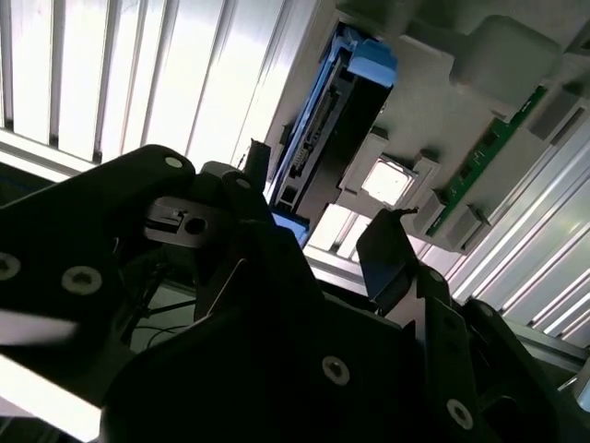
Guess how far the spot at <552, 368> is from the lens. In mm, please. About 427 mm from the camera.
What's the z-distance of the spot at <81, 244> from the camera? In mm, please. Maybe 69 mm.
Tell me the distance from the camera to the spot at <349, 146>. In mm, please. About 144 mm.
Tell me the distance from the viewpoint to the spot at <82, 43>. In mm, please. It's roughly 278 mm from the lens.
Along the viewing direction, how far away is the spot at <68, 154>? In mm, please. Depth: 331 mm.
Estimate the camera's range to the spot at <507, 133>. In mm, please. About 259 mm from the camera.
